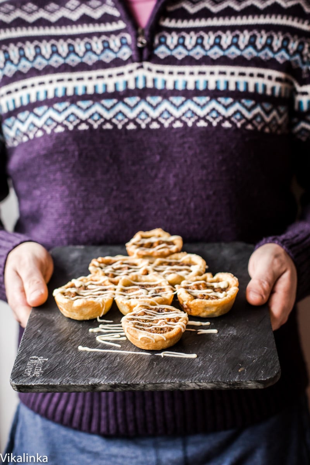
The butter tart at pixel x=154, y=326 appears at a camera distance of 82 centimetres.
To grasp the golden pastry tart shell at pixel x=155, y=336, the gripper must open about 7 centimetres.
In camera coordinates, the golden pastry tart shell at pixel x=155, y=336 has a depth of 78 centimetres.
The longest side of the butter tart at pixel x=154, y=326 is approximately 8 centimetres.
